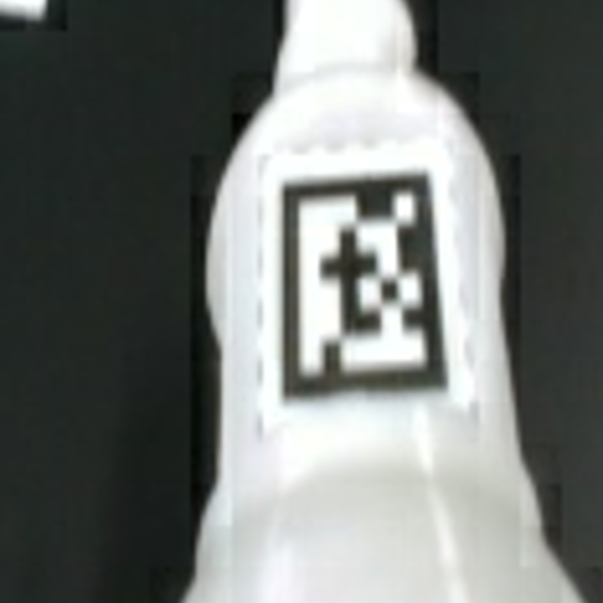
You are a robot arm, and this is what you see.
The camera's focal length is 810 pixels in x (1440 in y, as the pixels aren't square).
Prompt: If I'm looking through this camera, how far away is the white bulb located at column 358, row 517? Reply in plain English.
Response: In camera coordinates, the white bulb located at column 358, row 517 has a depth of 8.1 centimeters.

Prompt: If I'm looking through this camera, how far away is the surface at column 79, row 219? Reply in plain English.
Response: In camera coordinates, the surface at column 79, row 219 has a depth of 15.4 centimeters.

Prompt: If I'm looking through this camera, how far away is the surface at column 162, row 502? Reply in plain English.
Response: In camera coordinates, the surface at column 162, row 502 has a depth of 13.8 centimeters.

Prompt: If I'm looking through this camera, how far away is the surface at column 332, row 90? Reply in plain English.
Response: In camera coordinates, the surface at column 332, row 90 has a depth of 11.2 centimeters.

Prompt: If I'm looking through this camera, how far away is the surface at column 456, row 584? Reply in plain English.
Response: In camera coordinates, the surface at column 456, row 584 has a depth of 7.8 centimeters.

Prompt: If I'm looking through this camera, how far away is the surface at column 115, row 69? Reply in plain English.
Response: In camera coordinates, the surface at column 115, row 69 has a depth of 16.5 centimeters.

